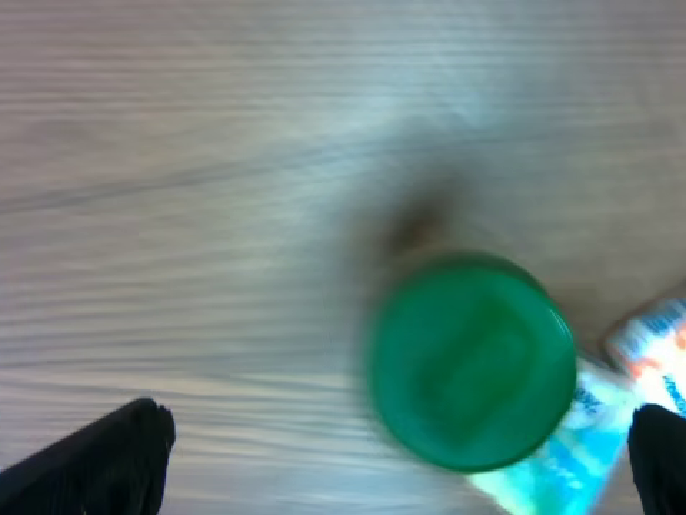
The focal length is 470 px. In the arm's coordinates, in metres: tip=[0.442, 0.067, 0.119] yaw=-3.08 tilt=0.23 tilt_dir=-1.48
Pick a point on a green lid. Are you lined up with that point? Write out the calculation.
Green lid: pixel (473, 362)
Going straight down, the gripper lands at: (410, 350)
Gap right in the picture ≈ 0.018 m
Gap up in the picture ≈ -0.002 m
Picture right, in the arm's axes = (cos(yaw), sin(yaw)) = (cos(-3.08), sin(-3.08)) = (-0.998, -0.062)
Picture up, in the arm's axes = (-sin(yaw), cos(yaw)) = (0.062, -0.998)
Move = gap right × picture right + gap up × picture up = 0.018 × (-0.998, -0.062) + (-0.002) × (0.062, -0.998) = (-0.018, 0.001) m
Target = tip + move = (0.442, 0.067) + (-0.018, 0.001) = (0.424, 0.068) m
Length of the move = √((-0.018)² + 0.001²) = 0.018 m
Lined up (within 0.02 m)? 0.018 < 0.02, so yes
